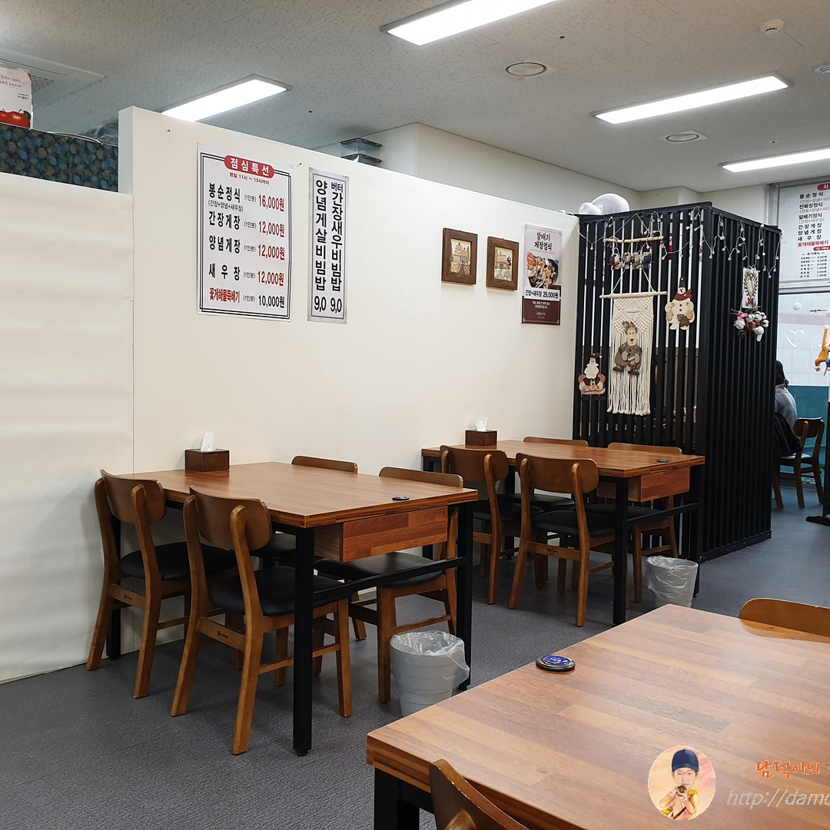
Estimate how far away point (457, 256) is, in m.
4.676
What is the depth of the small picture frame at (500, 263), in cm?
497.9
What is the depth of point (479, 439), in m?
4.764
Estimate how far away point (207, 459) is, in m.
3.427
